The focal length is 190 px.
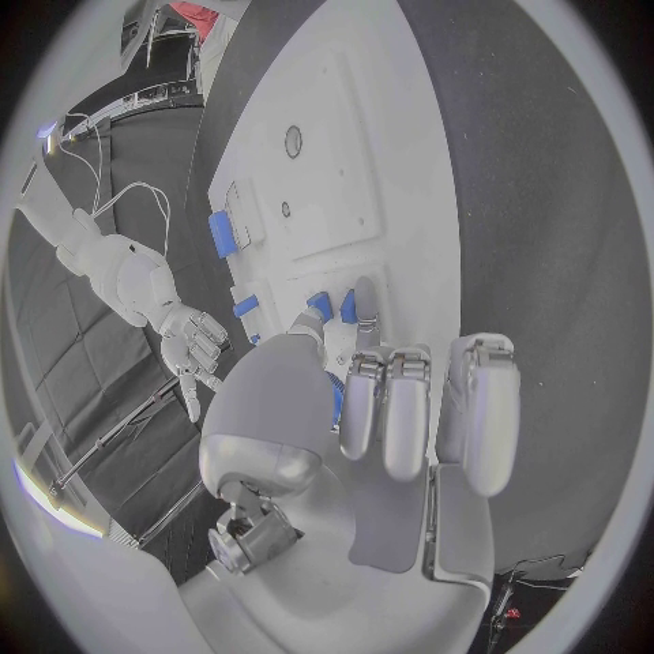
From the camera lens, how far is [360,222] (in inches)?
4.80

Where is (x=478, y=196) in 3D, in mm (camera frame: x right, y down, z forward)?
(86, -61, 76)

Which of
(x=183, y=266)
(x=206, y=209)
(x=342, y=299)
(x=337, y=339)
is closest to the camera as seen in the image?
(x=342, y=299)

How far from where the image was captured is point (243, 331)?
0.466 meters

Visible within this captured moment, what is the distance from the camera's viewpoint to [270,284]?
0.252 metres

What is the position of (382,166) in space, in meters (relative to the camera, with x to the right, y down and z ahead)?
(0.035, -0.086, 0.103)

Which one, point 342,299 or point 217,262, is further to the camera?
point 217,262

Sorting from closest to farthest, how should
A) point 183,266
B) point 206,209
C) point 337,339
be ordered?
point 337,339 < point 206,209 < point 183,266

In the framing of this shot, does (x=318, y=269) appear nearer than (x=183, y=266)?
Yes

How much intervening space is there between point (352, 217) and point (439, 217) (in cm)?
6.0

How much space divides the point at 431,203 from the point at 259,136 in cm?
18.6

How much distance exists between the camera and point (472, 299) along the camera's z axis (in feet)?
0.330

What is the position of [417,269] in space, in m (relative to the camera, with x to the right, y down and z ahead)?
(0.060, -0.032, 0.116)

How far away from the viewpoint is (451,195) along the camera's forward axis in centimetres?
8.4

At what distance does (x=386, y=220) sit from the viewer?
0.117 m

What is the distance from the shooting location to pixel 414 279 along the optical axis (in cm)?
12.0

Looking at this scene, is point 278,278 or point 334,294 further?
point 278,278

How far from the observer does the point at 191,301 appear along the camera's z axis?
0.898 metres

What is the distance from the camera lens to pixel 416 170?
0.298ft

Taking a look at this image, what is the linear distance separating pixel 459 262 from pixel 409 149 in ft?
0.211

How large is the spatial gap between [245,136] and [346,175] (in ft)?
0.538

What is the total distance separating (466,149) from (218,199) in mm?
375

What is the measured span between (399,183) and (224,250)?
0.278 metres
